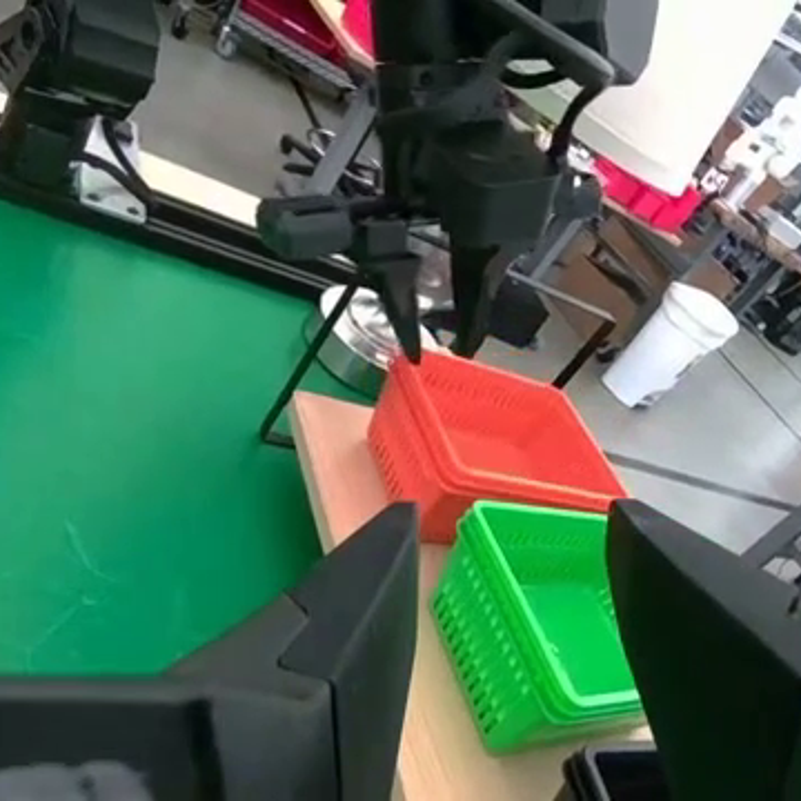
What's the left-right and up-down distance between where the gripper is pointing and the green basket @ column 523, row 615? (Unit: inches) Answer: 1.0 in right and 5.6 in down
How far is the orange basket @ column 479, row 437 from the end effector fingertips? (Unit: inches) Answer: 15.7 in
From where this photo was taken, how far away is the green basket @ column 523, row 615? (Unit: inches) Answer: 12.5 in
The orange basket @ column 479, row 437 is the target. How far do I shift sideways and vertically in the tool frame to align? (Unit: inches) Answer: 0.7 in right and 5.6 in down
